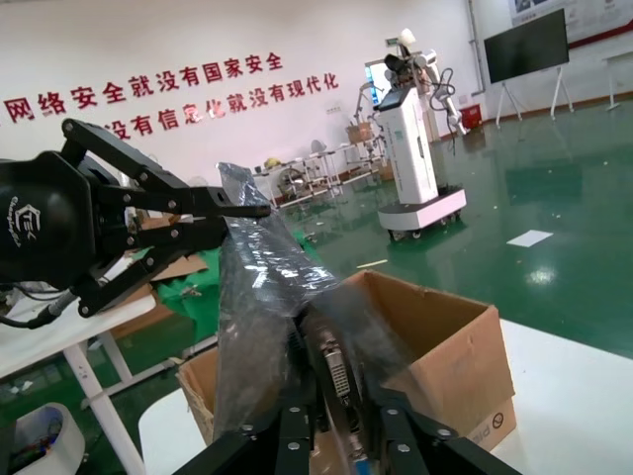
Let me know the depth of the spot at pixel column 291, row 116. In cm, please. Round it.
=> Around 592 centimeters
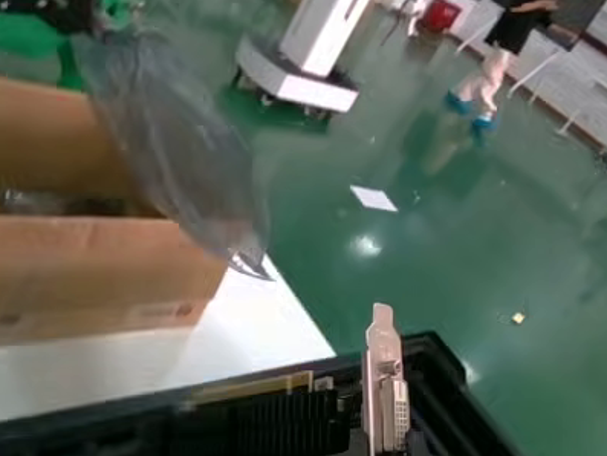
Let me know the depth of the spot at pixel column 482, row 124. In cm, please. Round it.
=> Around 554 centimeters
